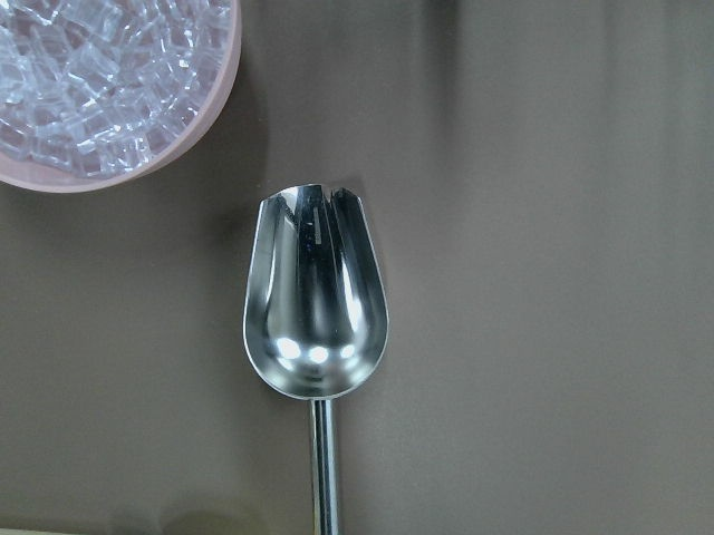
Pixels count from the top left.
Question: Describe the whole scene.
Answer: A shiny metal scoop with a long handle lies on a plain grey-brown surface. In the top left corner, part of a pale pink round container is visible, filled with clear pieces that look like ice cubes. The right side of the surface is empty.

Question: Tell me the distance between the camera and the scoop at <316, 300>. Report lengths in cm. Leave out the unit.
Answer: 35.0

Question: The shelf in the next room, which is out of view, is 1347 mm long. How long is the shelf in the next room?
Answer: The shelf in the next room is 1347 mm long.

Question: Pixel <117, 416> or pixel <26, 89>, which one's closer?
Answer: pixel <26, 89>

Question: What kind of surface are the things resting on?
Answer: A plain grey-brown surface

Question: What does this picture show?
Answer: It shows a shiny metal scoop lying on a grey-brown surface near a pale pink container of clear, ice-like cubes.

